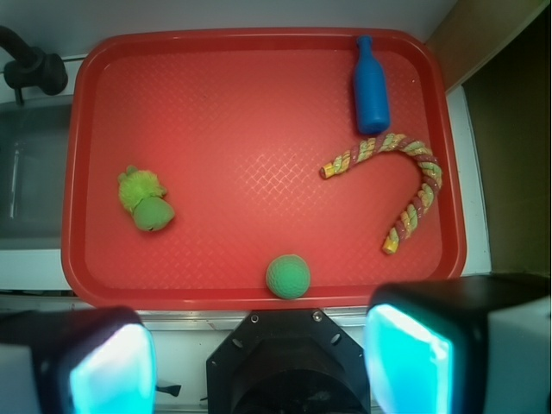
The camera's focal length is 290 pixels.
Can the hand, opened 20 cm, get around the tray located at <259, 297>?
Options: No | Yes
No
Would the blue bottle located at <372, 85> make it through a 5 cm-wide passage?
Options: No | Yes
Yes
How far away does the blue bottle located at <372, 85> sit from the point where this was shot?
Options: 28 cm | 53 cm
28 cm
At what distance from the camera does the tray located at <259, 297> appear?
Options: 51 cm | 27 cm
27 cm
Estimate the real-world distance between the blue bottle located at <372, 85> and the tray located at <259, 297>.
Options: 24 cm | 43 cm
24 cm
